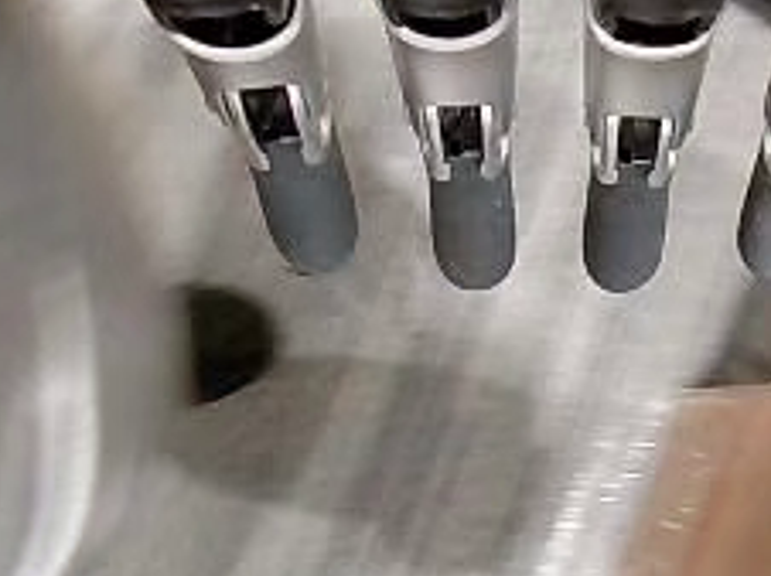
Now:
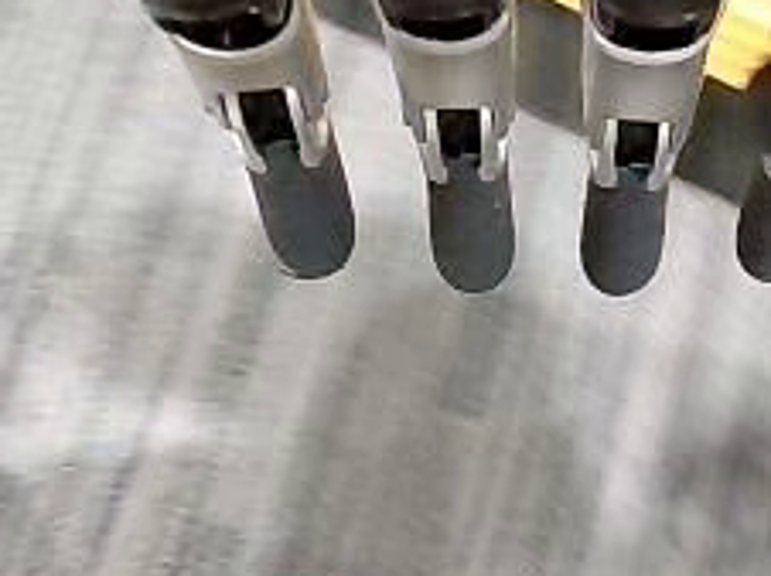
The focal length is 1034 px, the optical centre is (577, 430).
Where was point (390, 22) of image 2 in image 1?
on the gripper
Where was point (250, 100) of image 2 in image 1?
on the gripper
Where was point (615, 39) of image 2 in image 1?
on the gripper
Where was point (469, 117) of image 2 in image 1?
on the gripper
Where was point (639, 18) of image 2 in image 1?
on the gripper
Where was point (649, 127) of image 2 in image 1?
on the gripper
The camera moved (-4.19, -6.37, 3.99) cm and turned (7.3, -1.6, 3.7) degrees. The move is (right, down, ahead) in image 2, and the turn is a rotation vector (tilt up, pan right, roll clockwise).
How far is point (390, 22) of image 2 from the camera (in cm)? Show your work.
Match in image 1: it moves with the camera, so can't triangulate
Depth by eye: about 14.0 cm
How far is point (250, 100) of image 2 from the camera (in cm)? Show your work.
Match in image 1: it moves with the camera, so can't triangulate
Depth by eye: about 14.1 cm
